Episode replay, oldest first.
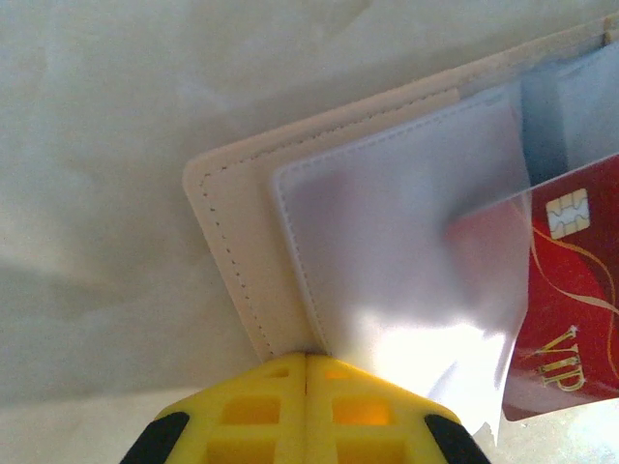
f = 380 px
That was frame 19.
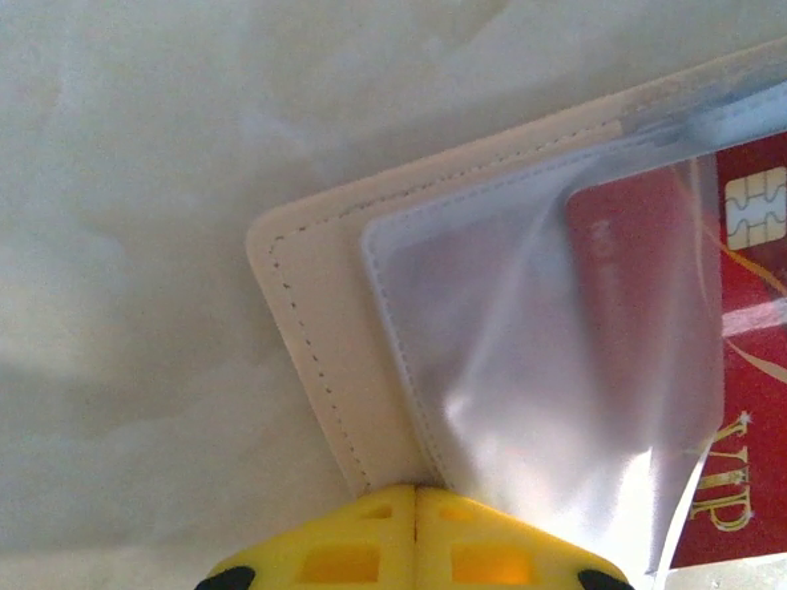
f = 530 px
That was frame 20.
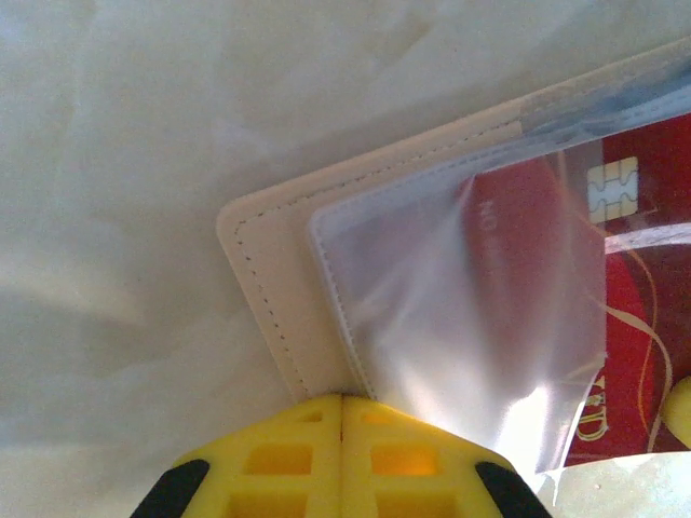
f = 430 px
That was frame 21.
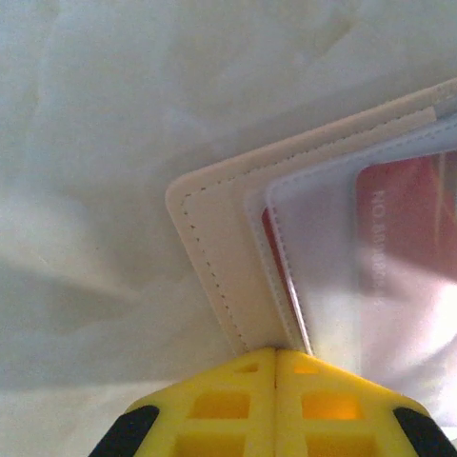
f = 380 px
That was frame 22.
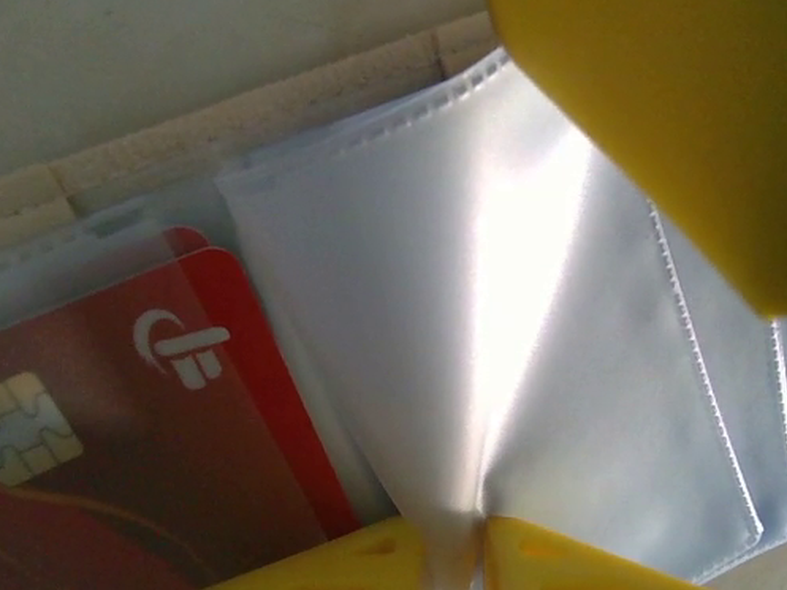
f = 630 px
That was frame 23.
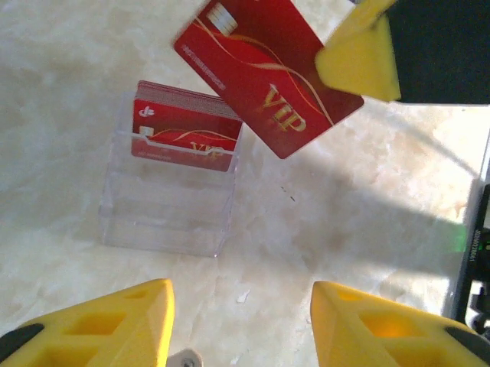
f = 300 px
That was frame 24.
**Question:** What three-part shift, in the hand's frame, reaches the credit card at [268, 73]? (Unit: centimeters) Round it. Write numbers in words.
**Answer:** One centimetre right, six centimetres up, nine centimetres forward.

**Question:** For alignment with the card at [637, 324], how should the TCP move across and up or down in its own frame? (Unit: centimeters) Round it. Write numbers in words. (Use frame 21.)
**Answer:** Seven centimetres right, two centimetres up.

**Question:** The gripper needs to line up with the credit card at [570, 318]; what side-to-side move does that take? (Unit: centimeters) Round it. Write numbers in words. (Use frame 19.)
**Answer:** Seven centimetres right.

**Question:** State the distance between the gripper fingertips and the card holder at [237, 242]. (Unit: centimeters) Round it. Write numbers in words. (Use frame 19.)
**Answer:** Four centimetres.

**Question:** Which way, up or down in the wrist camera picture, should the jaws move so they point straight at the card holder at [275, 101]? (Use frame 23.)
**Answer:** Up.

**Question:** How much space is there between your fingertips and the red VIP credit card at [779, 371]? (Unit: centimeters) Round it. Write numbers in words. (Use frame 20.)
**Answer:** Seven centimetres.

